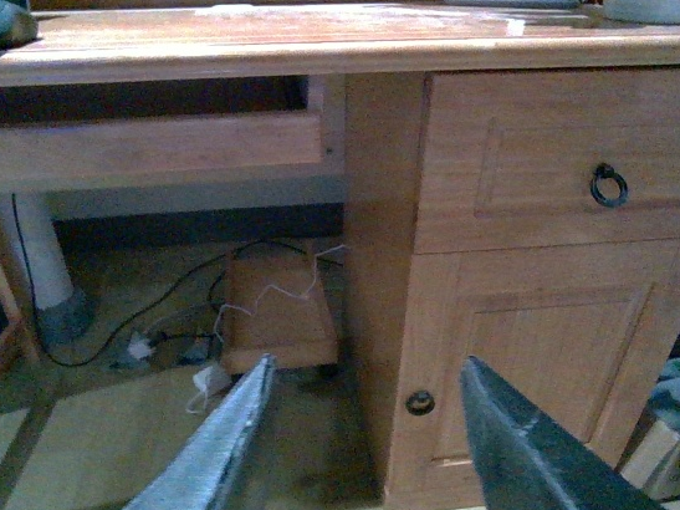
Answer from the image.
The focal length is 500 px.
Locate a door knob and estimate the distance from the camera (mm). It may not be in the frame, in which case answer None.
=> 422,403, 687 millimetres
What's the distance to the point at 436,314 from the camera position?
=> 605 millimetres.
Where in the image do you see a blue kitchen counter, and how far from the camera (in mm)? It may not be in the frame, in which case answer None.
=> None
